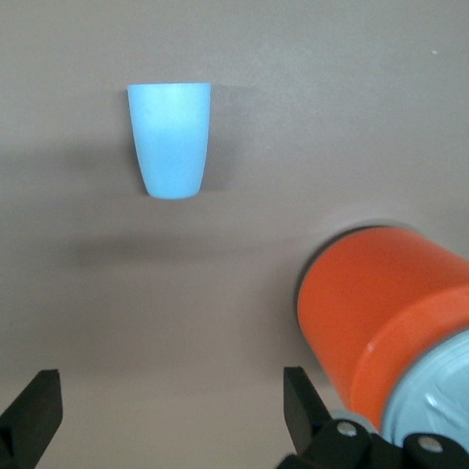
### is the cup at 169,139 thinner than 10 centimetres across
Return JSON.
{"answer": true}

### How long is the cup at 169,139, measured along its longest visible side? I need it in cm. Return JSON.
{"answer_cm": 10.5}

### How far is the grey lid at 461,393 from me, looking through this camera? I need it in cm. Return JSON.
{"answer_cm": 25.4}

